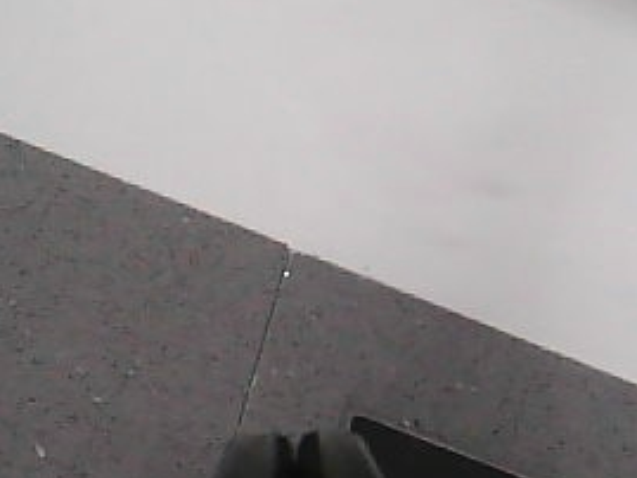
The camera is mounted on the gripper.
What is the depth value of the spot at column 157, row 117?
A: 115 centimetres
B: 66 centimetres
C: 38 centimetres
B: 66 centimetres
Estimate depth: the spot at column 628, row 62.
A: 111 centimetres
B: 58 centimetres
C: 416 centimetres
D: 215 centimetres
B: 58 centimetres
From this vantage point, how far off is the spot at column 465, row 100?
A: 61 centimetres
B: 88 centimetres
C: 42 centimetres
A: 61 centimetres
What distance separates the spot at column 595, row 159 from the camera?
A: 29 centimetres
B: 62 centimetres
B: 62 centimetres
